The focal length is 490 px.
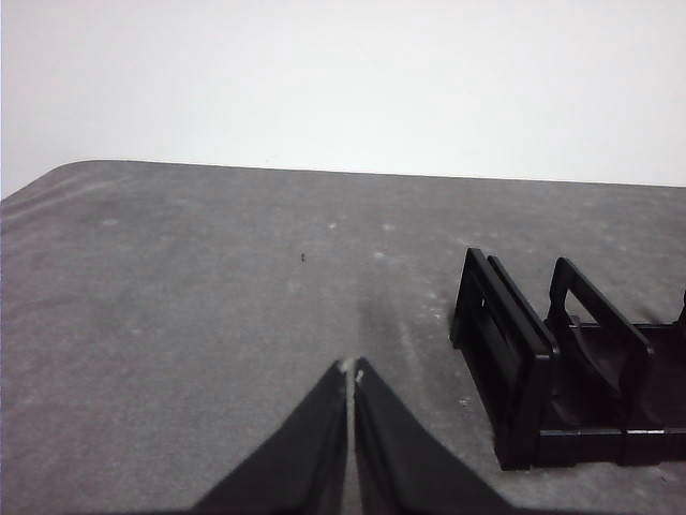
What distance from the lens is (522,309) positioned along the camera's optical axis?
0.914 ft

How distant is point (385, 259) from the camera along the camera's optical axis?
48.7 cm

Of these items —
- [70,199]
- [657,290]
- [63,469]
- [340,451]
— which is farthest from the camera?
[70,199]

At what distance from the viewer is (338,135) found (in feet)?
2.284

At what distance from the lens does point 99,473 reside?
9.94 inches

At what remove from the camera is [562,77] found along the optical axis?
661 millimetres

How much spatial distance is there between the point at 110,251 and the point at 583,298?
40.9cm

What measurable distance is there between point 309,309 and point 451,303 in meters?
0.123

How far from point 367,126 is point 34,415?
0.535 metres

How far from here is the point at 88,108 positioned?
2.225 feet

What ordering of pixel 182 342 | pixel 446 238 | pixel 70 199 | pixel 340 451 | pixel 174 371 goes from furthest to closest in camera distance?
pixel 70 199 → pixel 446 238 → pixel 182 342 → pixel 174 371 → pixel 340 451

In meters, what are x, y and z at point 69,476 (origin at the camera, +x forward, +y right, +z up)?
(0.250, -0.145, -0.112)

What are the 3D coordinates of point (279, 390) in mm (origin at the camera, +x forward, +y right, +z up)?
(315, -46, -85)

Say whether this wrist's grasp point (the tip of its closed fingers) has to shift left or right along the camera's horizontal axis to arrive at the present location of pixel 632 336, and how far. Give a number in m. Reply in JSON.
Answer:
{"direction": "right", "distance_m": 0.150}

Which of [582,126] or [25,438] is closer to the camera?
[25,438]

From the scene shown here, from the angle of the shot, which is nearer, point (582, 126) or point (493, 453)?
point (493, 453)

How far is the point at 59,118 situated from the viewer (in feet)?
2.245

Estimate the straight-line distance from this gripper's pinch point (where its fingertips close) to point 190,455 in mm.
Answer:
185

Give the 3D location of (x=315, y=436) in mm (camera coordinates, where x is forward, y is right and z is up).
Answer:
(85, -6, -31)

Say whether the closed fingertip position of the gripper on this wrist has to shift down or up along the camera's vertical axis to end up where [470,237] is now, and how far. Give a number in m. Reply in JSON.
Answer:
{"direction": "up", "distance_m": 0.053}

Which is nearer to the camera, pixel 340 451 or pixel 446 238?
pixel 340 451

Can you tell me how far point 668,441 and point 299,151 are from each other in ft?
1.848

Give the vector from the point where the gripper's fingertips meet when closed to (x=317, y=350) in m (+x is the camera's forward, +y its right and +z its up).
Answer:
(0.230, -0.025, -0.037)

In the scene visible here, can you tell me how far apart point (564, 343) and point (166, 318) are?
0.980 feet

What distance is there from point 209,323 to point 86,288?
0.393ft

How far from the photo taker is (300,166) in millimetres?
718

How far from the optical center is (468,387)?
0.329 meters
